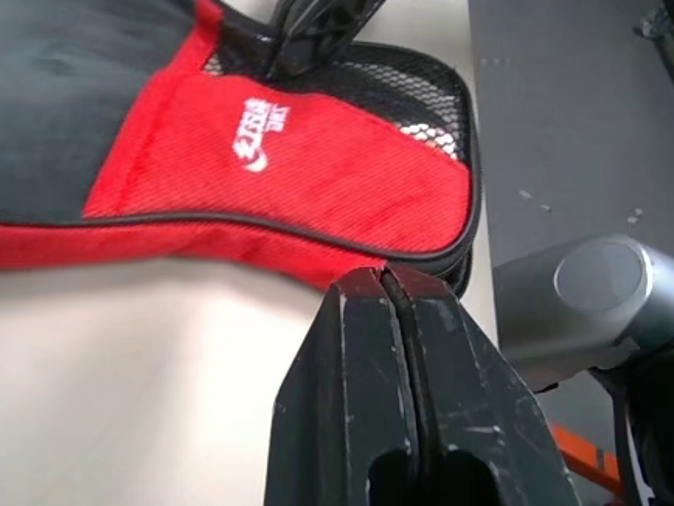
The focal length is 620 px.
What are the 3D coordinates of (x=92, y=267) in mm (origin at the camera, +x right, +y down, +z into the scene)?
(-75, 4, 187)

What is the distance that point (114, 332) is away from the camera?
7.01 inches

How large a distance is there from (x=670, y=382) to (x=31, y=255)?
363mm

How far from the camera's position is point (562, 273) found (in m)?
0.405

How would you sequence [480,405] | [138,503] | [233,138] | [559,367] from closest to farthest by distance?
[480,405] → [138,503] → [233,138] → [559,367]

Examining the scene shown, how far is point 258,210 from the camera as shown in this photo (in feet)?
0.617

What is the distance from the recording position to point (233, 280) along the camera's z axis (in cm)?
19.9

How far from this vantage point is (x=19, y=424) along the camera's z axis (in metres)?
0.158

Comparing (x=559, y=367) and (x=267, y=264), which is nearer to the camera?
(x=267, y=264)

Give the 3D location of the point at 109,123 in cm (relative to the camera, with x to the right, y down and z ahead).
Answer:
(-7.5, -4.3, 19.9)

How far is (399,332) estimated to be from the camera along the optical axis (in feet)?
0.242

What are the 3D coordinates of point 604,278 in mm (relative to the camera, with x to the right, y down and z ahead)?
(170, 16, 389)

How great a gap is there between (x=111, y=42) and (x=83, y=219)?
0.089 m

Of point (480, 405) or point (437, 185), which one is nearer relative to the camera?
point (480, 405)

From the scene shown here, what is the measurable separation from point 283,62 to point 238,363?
117 mm

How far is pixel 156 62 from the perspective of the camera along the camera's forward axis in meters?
0.224

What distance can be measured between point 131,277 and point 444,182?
0.111 m

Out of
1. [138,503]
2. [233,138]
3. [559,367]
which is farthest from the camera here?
[559,367]

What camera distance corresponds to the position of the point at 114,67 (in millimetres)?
217

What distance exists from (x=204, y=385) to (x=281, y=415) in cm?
11.4

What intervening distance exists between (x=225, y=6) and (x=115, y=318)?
13.4 cm

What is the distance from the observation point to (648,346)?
0.386 m
